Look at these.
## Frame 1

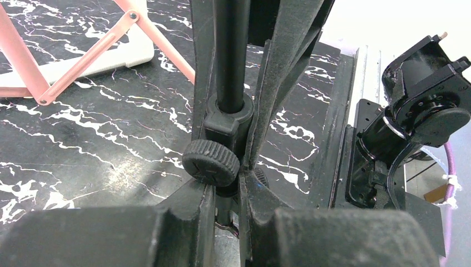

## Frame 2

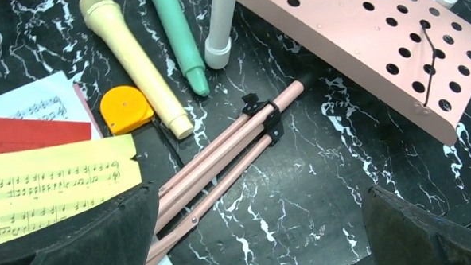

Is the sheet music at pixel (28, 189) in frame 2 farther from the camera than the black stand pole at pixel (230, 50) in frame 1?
Yes
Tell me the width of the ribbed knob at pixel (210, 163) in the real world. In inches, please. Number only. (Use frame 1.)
0.8
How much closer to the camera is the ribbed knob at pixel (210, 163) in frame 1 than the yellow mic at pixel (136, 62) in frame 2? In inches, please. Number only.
14.0
